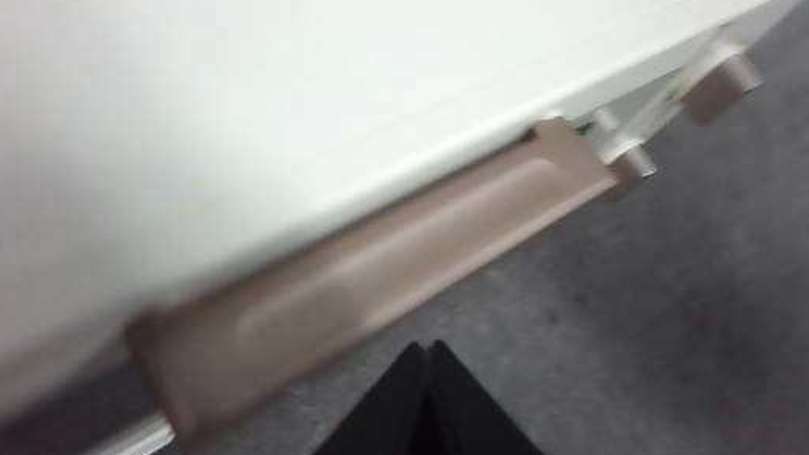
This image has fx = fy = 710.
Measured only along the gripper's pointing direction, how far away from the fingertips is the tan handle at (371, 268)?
1.9 inches.
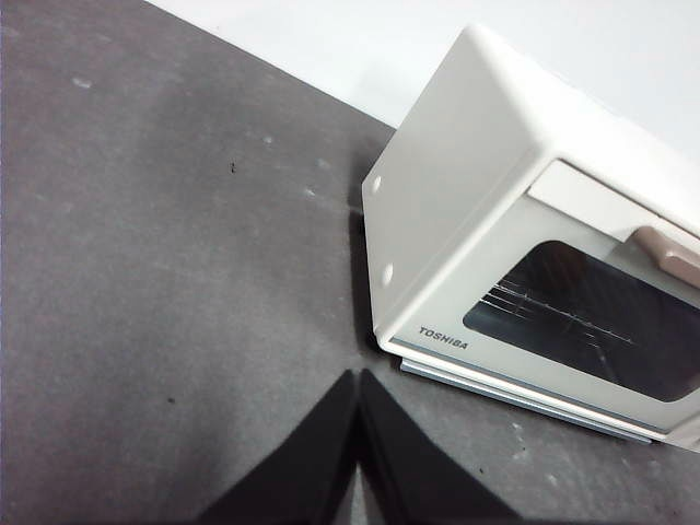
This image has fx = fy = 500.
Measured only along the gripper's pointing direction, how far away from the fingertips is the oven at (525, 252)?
6.9 inches.
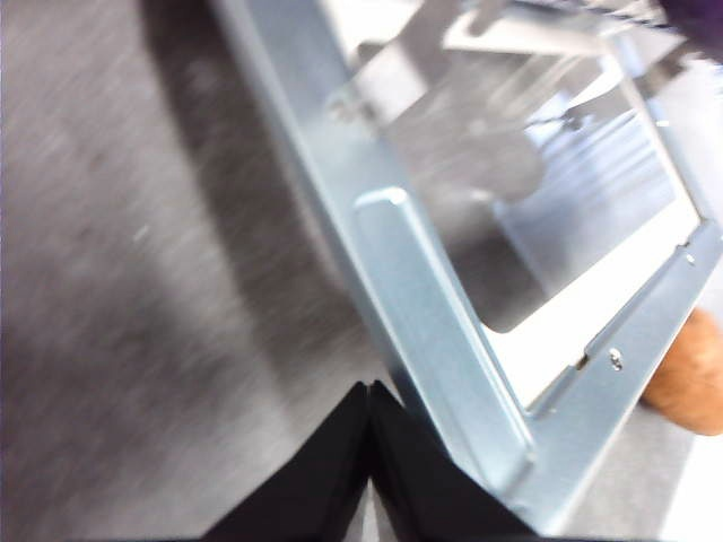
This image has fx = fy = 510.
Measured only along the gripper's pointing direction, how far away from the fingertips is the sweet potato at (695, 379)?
5.5 inches.
